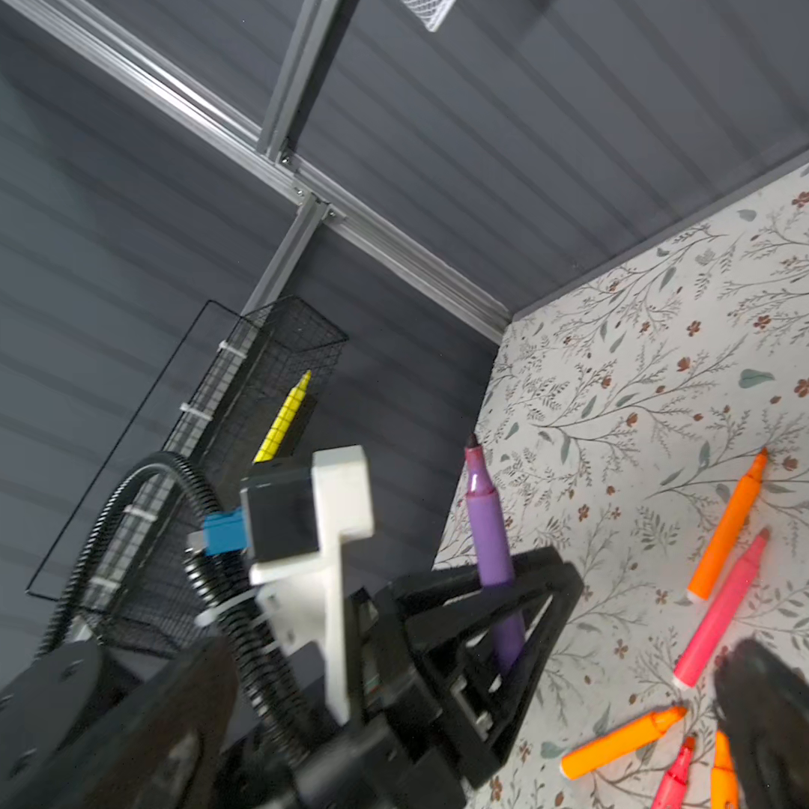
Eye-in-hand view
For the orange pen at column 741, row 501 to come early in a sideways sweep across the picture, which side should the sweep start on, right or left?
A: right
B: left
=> A: right
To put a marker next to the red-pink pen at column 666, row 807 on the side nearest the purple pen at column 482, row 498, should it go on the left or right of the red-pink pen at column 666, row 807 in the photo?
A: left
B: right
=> A: left
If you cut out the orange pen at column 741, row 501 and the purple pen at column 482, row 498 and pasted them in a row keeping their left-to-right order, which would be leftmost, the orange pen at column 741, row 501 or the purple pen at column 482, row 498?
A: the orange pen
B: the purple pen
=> B: the purple pen
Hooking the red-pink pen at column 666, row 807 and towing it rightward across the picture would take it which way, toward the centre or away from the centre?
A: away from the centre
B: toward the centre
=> A: away from the centre
